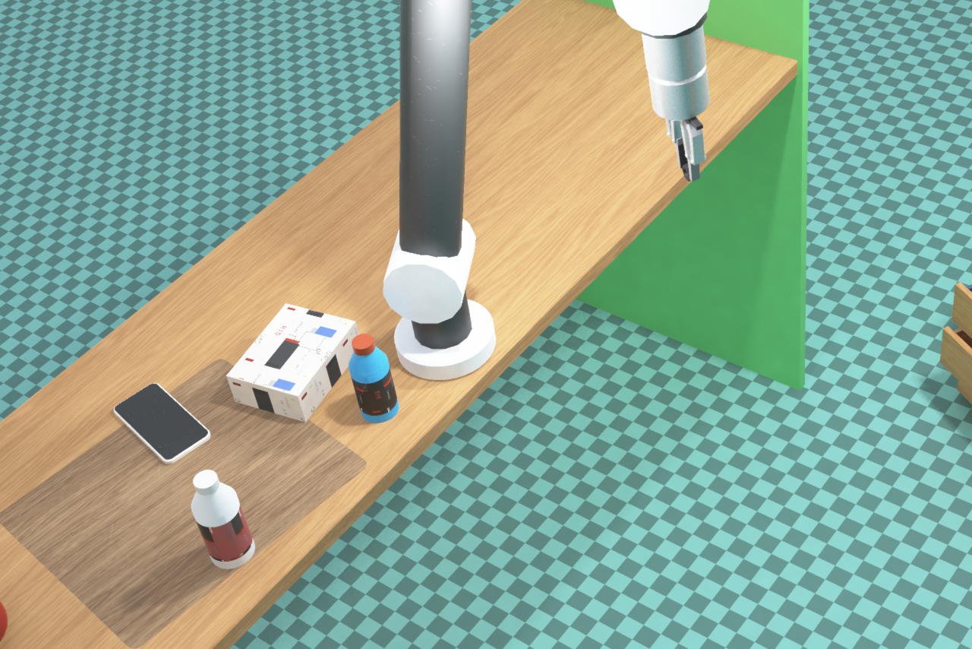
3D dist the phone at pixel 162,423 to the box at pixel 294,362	0.21 metres
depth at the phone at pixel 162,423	2.14 metres
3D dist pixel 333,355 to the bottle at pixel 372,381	0.12 metres
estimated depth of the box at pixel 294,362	2.13 metres
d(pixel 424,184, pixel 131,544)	0.61 metres
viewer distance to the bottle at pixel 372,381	2.04 metres
